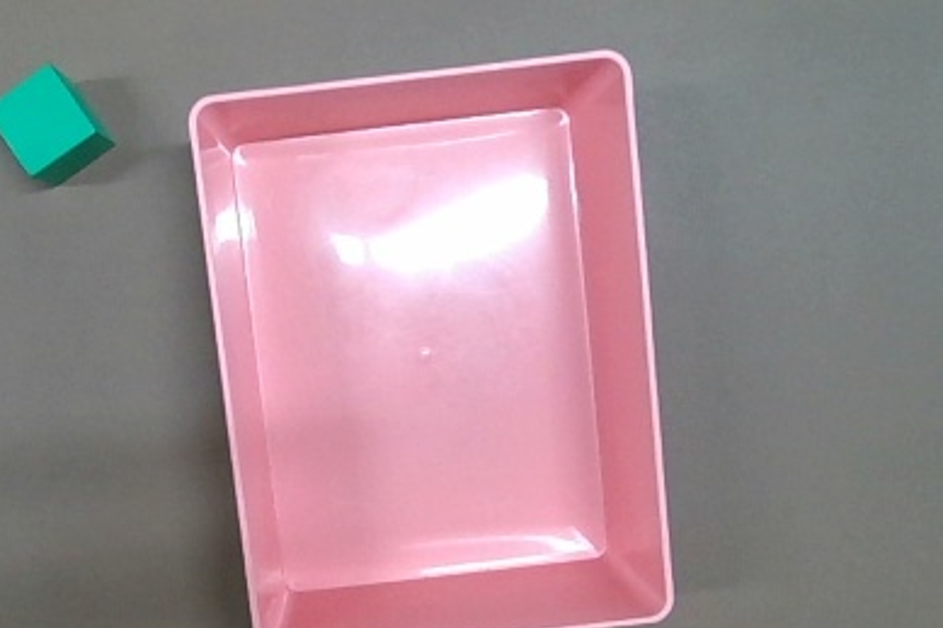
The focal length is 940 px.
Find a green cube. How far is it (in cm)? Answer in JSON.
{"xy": [42, 115], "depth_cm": 54.7}
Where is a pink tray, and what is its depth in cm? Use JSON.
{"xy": [425, 236], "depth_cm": 60.0}
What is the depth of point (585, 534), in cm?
62.3
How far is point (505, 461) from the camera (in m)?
0.617
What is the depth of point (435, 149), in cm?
59.4
